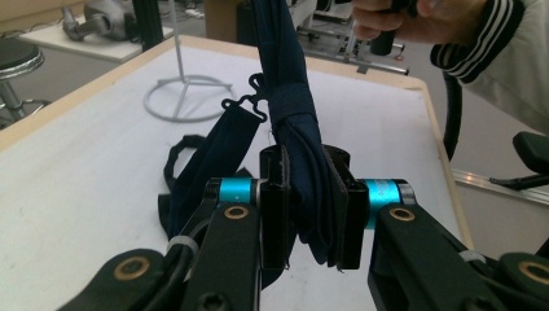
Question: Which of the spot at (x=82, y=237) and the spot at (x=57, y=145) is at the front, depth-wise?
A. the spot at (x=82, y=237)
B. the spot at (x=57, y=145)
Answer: A

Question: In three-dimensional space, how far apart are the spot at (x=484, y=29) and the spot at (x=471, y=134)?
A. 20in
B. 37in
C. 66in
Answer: C

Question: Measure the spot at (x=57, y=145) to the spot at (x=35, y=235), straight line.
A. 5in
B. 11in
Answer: A

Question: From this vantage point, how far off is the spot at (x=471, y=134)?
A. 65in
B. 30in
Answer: A

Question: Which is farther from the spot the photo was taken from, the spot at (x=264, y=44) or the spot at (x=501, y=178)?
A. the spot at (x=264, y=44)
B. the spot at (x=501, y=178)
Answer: B

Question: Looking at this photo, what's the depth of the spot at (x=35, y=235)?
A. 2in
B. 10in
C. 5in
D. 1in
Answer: B

